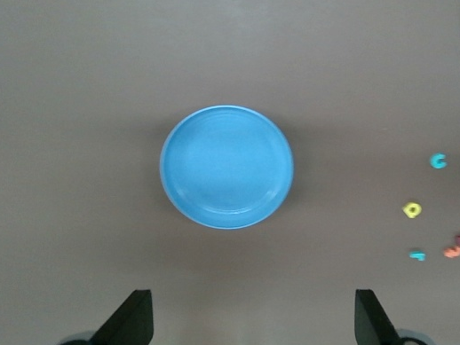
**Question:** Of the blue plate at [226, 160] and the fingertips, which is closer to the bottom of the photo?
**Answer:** the fingertips

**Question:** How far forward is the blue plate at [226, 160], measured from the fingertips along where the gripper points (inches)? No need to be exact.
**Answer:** 15

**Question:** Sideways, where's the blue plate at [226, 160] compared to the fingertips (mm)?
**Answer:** left 67

